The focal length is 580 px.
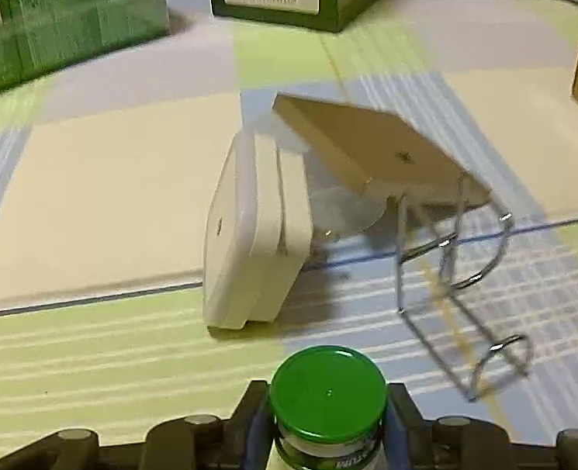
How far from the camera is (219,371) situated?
0.718ft

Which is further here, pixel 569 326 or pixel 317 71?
pixel 317 71

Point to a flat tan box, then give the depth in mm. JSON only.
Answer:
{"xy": [378, 143], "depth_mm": 281}

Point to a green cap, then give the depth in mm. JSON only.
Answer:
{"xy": [327, 422], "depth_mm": 131}

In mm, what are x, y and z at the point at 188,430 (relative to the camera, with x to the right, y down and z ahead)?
(-19, 36, 102)

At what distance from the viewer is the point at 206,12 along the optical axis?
510 millimetres

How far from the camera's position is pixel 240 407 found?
4.99 inches

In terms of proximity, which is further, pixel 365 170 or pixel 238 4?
pixel 238 4

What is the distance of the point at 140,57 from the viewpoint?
0.441 m

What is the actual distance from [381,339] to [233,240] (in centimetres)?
7.4

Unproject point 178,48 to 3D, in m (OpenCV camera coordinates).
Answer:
(-0.091, -0.152, 0.451)

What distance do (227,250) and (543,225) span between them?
0.545 feet

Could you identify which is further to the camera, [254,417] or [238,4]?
[238,4]

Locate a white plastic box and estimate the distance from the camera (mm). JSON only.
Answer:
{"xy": [254, 243], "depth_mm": 197}

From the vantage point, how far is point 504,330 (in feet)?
0.742

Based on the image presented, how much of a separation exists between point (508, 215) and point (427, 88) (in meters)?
0.139

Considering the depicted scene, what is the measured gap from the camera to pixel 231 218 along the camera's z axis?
209 mm

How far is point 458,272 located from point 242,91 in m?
0.206

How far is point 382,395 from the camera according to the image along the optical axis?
0.135 metres

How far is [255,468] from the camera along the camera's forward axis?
11.0cm

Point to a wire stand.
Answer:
(467, 316)
